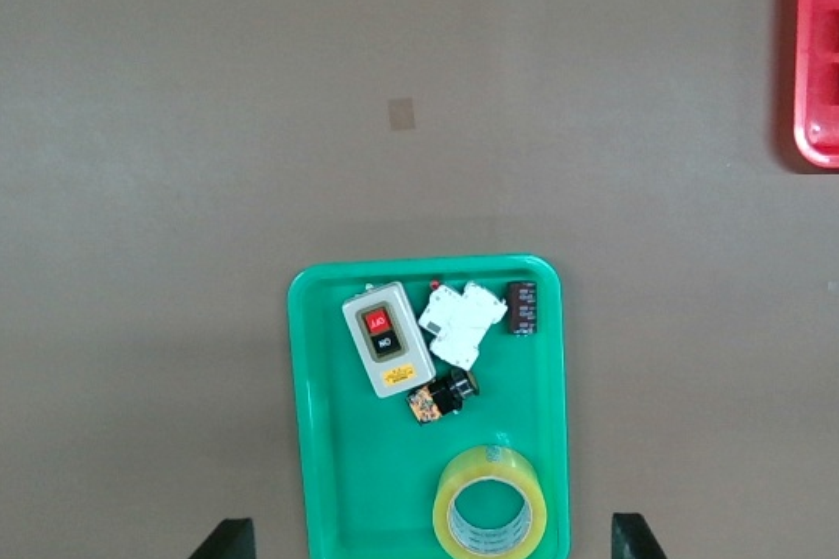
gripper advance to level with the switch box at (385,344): 15.7 inches
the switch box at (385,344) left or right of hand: left
